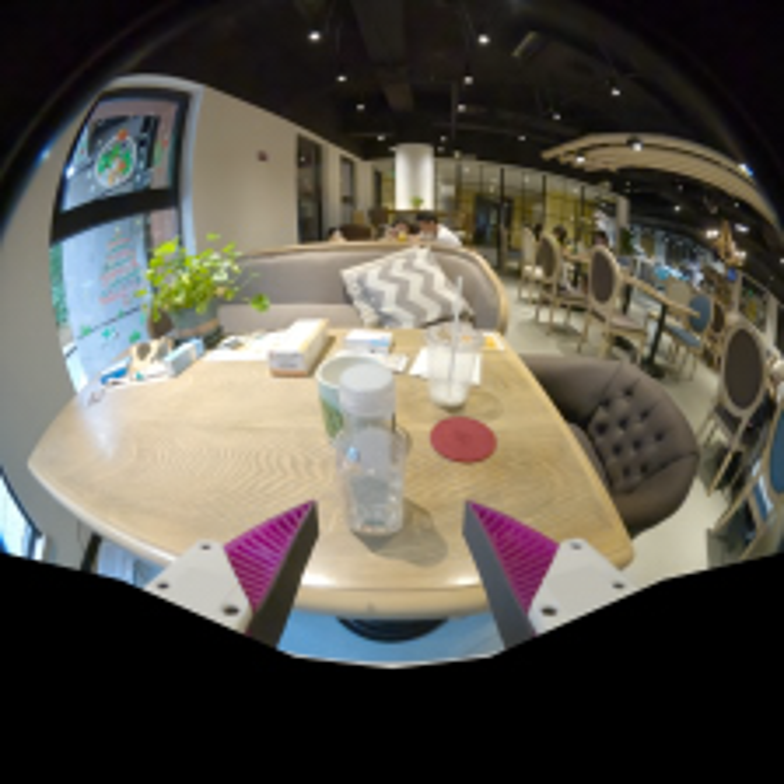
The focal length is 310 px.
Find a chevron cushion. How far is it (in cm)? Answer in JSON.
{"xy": [404, 288], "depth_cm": 130.2}
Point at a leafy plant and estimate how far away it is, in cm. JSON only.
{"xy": [176, 278], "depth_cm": 55.7}
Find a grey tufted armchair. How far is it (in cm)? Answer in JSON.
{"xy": [642, 446], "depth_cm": 55.4}
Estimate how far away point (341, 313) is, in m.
1.44
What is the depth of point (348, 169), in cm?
483.0
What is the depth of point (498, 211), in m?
5.31
